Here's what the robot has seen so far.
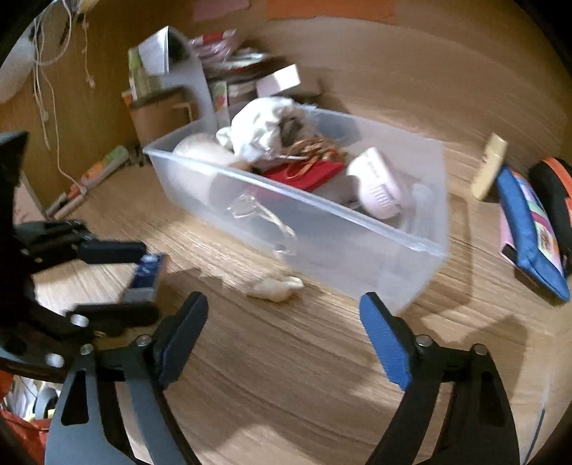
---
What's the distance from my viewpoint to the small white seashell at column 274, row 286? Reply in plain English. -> As far as I can tell, the small white seashell at column 274, row 286 is 13.9 cm from the camera.
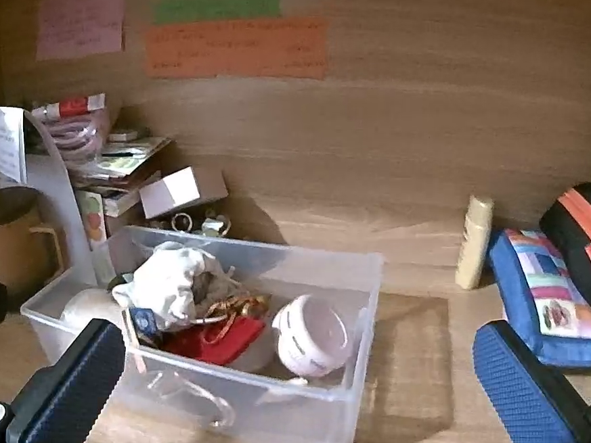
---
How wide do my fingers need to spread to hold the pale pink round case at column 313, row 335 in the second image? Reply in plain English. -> The real-world width of the pale pink round case at column 313, row 335 in the second image is close to 5.2 cm.
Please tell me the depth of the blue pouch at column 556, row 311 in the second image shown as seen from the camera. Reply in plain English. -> The blue pouch at column 556, row 311 in the second image shown sits 26.4 cm from the camera.
